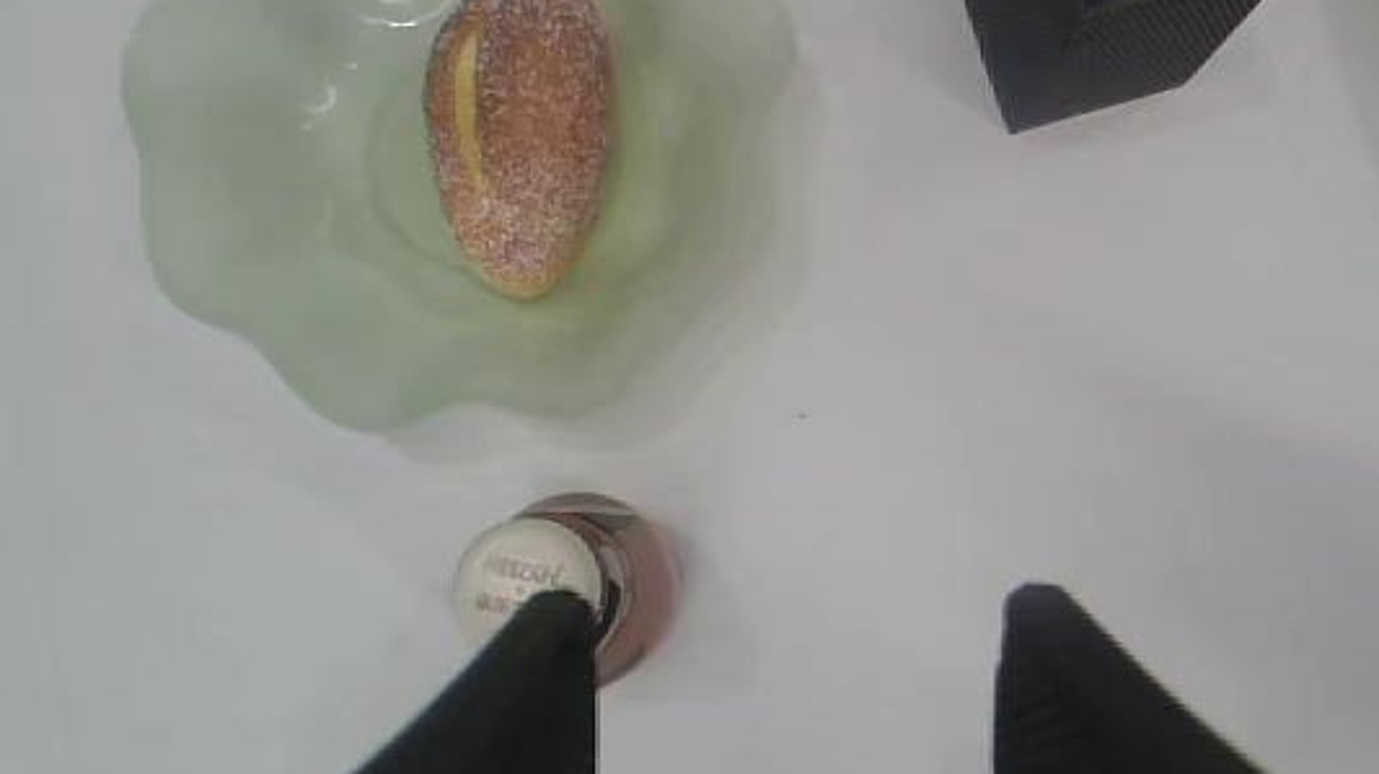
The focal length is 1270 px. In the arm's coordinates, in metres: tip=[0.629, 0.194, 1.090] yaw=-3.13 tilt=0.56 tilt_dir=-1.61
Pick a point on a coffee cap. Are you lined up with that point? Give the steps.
Coffee cap: at (529, 565)
Going straight down, the gripper lands at: (748, 619)
Offset right in the image ~ -0.051 m
Offset up in the image ~ 0.015 m
Image right, in the arm's axes = (cos(yaw), sin(yaw)) = (cos(-3.13), sin(-3.13)) = (-1.000, -0.012)
Image up, in the arm's axes = (-sin(yaw), cos(yaw)) = (0.012, -1.000)
Move = offset right * image right + offset up * image up = -0.051 * (-1.000, -0.012) + 0.015 * (0.012, -1.000) = (0.051, -0.014) m
Target = tip + move = (0.629, 0.194) + (0.051, -0.014) = (0.680, 0.180) m
Distance to move = sqrt(0.051**2 + (-0.014)**2) = 0.053 m
Lined up (within 0.02 m)? 0.053 >= 0.02, so no
